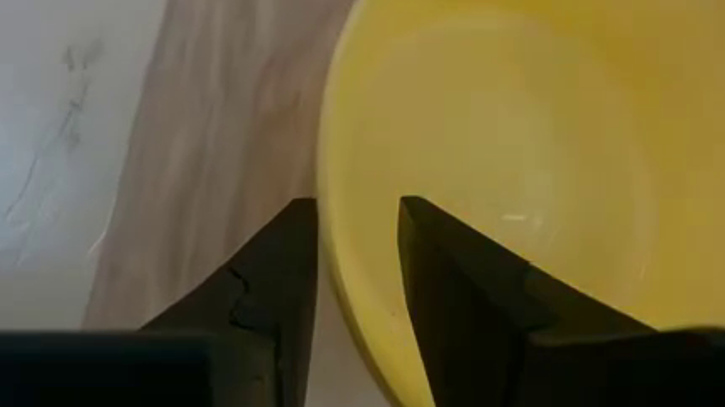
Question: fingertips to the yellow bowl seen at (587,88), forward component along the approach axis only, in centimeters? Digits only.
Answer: 4.3

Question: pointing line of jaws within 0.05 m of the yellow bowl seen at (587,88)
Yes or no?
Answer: No

